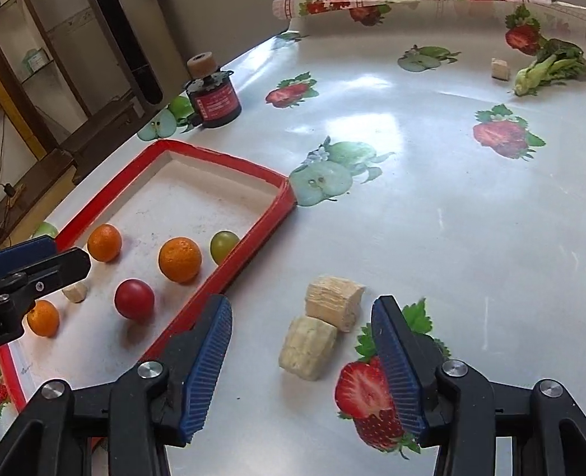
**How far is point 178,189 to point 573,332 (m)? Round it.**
0.37 meters.

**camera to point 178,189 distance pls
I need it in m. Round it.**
0.34 meters.

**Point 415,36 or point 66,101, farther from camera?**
Point 66,101.

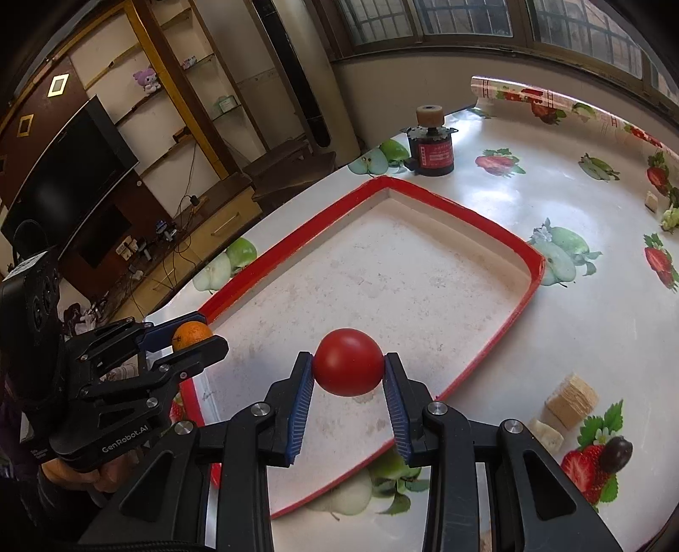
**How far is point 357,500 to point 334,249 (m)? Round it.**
0.23 meters.

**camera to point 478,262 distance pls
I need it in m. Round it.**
0.21 meters.

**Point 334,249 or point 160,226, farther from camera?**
Point 160,226.

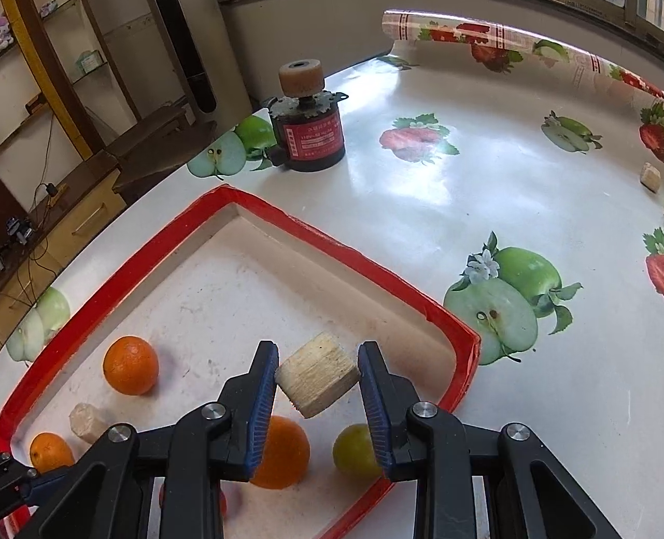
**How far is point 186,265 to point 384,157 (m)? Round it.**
0.19 meters.

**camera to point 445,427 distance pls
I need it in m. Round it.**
0.07 meters.

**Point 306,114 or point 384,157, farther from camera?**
Point 384,157.

